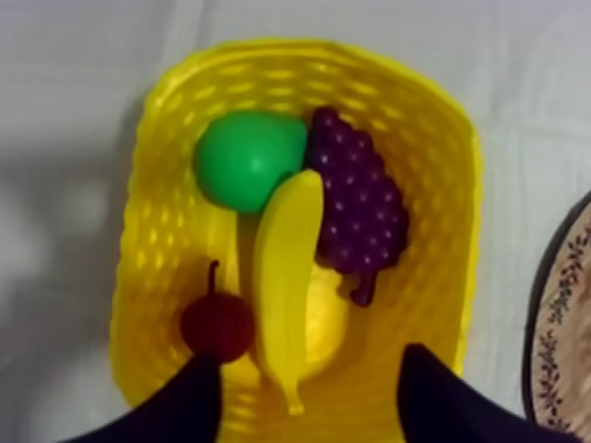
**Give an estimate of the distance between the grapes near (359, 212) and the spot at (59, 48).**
about 30.1 cm

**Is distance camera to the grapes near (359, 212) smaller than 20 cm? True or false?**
false

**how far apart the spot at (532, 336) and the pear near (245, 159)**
about 28.0 cm

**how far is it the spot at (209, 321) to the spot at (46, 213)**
about 17.7 cm

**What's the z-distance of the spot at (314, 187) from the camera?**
about 28.2 cm

